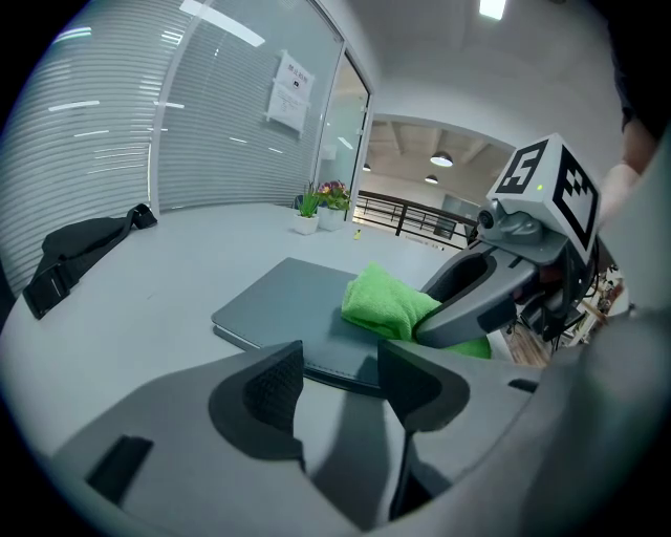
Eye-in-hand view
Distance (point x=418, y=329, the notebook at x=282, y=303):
121 millimetres
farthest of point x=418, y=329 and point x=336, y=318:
Point x=336, y=318
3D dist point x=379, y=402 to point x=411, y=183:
4043 millimetres
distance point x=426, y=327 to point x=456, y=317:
24 millimetres
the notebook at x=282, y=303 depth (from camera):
144 millimetres
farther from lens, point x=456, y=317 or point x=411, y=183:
Point x=411, y=183
